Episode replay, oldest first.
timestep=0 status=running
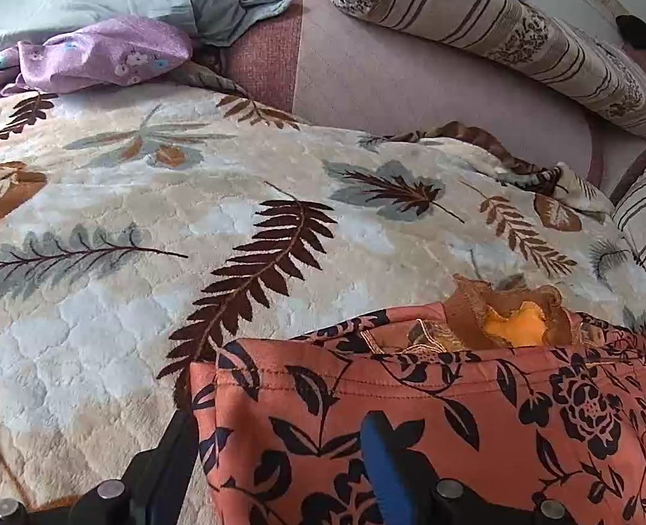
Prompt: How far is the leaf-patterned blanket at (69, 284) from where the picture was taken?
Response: Approx. 196 mm.

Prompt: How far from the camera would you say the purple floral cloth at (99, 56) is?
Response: Approx. 327 mm.

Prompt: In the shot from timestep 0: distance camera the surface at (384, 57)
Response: Approx. 488 mm.

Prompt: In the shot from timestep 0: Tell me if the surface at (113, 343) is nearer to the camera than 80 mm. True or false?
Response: False.

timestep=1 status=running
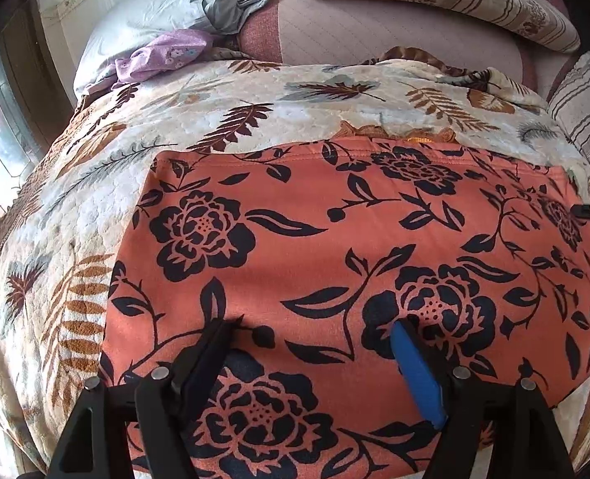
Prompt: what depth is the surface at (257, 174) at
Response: Approx. 198 mm.

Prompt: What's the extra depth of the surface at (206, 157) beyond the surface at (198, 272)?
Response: Approx. 74 mm.

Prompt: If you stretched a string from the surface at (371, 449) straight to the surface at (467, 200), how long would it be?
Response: Approx. 172 mm.

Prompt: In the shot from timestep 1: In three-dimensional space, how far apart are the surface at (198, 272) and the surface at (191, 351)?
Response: Approx. 63 mm.

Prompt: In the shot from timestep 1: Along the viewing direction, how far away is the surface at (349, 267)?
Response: Approx. 130 mm.

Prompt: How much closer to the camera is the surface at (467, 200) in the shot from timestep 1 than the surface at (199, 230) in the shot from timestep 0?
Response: 108 mm.

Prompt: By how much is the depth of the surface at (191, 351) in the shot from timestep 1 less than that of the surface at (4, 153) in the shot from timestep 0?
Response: 201 mm.

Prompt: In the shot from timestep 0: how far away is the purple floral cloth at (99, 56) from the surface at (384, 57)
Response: Approx. 384 mm.

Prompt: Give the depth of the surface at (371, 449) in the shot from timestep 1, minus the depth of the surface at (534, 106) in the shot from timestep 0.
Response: -473 mm.

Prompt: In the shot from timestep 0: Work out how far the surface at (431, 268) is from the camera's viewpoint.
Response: Approx. 302 mm.

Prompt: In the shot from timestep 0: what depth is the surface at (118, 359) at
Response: Approx. 171 mm.

